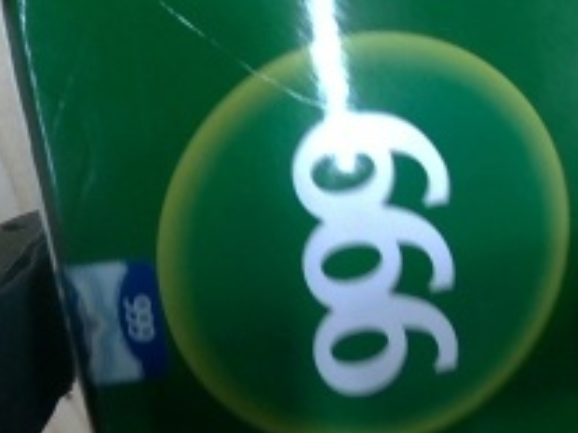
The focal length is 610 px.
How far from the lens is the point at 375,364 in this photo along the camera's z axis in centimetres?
8.0

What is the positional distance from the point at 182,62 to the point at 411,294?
41 mm

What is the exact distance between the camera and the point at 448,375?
0.272 feet

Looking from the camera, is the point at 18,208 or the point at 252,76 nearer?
the point at 252,76

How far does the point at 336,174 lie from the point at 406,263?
0.016 meters

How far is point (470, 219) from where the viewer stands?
7.9 centimetres

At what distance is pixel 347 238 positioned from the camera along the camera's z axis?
72 mm

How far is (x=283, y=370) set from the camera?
0.236 feet

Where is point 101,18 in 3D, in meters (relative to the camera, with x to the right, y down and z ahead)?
(-0.018, -0.019, 0.058)

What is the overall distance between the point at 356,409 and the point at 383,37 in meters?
0.048

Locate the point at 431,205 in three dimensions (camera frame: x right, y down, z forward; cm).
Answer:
(1.8, -0.1, 7.6)

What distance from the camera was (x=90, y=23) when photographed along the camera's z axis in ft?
0.189

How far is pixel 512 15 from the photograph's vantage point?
0.065m

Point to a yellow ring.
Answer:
(342, 115)

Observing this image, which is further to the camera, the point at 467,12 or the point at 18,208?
the point at 18,208

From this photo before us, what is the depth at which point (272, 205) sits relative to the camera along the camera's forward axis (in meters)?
0.068

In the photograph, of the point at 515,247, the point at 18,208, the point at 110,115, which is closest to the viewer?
the point at 110,115

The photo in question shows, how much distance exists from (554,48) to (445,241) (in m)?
0.026
